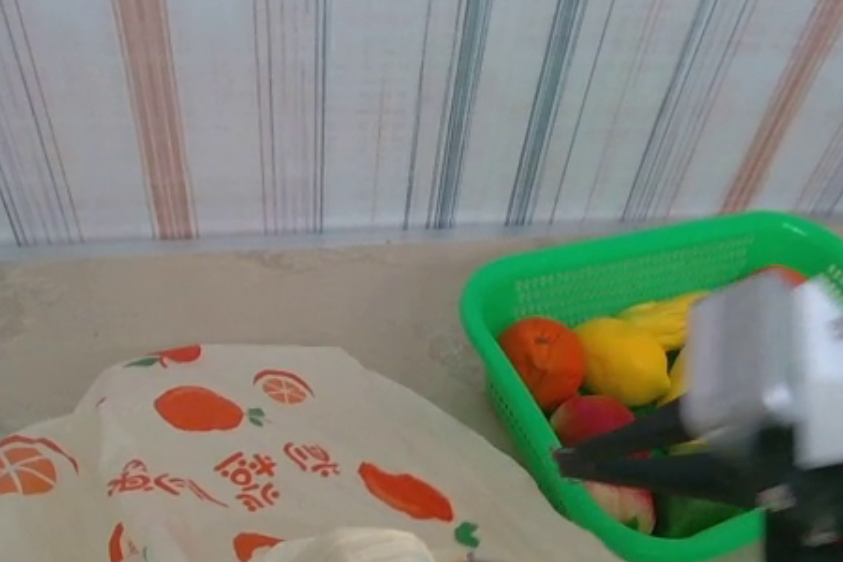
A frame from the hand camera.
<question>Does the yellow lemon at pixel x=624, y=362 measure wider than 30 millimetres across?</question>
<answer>yes</answer>
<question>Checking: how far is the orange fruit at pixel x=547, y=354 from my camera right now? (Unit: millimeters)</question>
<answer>546 millimetres</answer>
